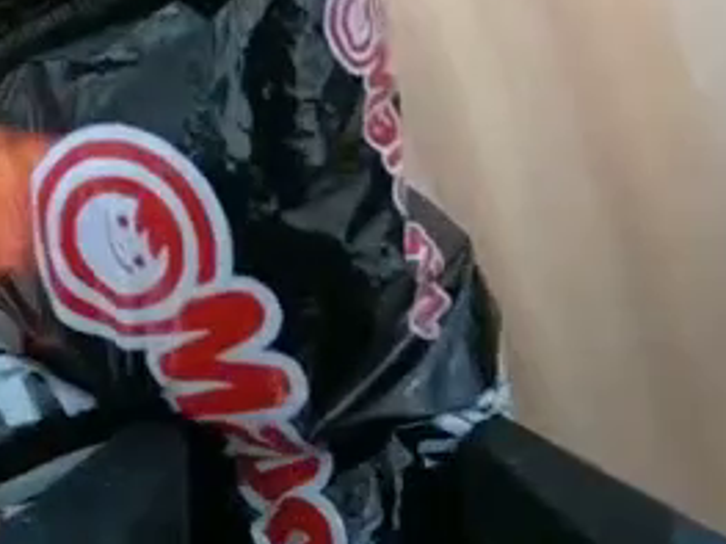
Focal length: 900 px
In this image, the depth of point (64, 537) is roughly 6.8cm.
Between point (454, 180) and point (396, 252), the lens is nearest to point (396, 252).
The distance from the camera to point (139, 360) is 9.1cm.
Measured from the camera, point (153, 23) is 8.8cm away.
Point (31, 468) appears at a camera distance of 9.1cm.
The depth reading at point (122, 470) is 8.2cm.
